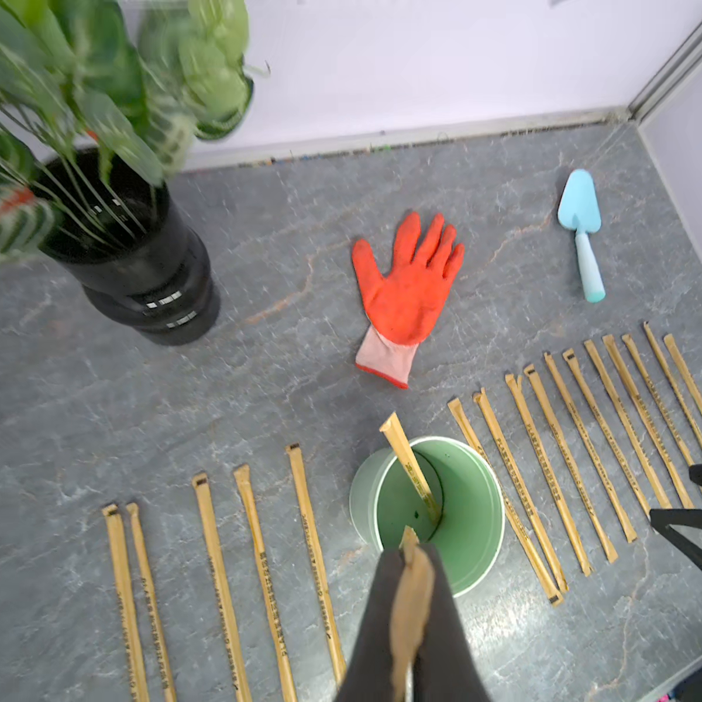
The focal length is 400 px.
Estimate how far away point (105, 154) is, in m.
0.242
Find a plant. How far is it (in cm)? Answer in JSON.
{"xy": [40, 69], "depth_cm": 19.9}
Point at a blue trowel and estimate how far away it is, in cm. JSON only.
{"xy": [578, 210], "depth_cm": 59.8}
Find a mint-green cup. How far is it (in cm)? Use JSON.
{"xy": [473, 508], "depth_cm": 35.9}
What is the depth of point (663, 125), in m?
0.675
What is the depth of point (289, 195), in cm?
50.9
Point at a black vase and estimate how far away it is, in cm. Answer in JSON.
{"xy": [145, 279], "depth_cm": 30.2}
